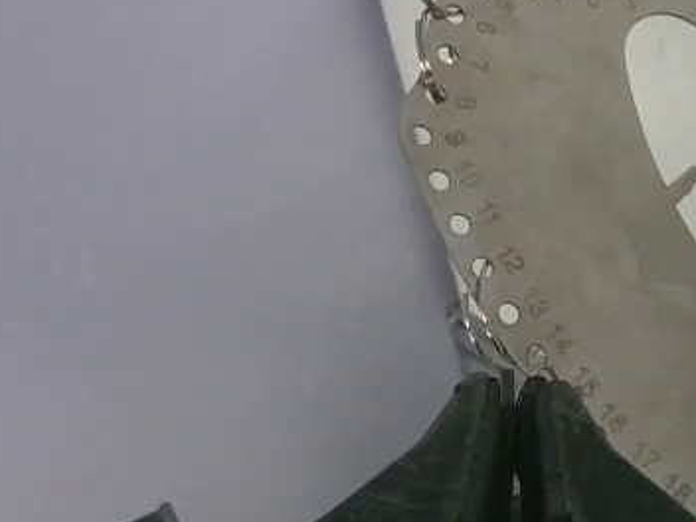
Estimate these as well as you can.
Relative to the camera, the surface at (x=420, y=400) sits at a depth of 76.6 cm.
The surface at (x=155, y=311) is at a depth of 66.0 cm.
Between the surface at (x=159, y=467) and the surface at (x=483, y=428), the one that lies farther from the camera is the surface at (x=159, y=467).
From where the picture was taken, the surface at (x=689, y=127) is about 38.2 cm away.
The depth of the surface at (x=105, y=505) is 67.9 cm.
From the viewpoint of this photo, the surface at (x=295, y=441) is 72.9 cm away.
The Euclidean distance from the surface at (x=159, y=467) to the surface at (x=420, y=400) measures 22.0 cm.
